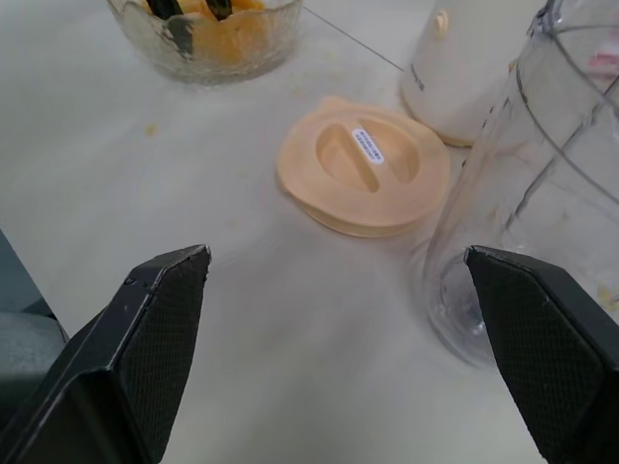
| sensor-to-spot at pixel [39, 277] distance | 24.9 cm |
| the spot at pixel [187, 176] camera depth | 30.3 cm |
| d(the spot at pixel [187, 176], the spot at pixel [58, 252]) | 10.3 cm |
| proximity winner the spot at pixel [58, 252] vs the spot at pixel [334, 30] | The spot at pixel [58, 252] |
| the spot at pixel [349, 278] minus the spot at pixel [579, 72] depth | 16.5 cm |
| the spot at pixel [373, 173] distance from lens | 29.5 cm |
| the spot at pixel [39, 277] distance from the spot at pixel [334, 30] | 38.7 cm |
| distance from the spot at pixel [349, 278] to the spot at pixel [373, 173] | 8.4 cm |
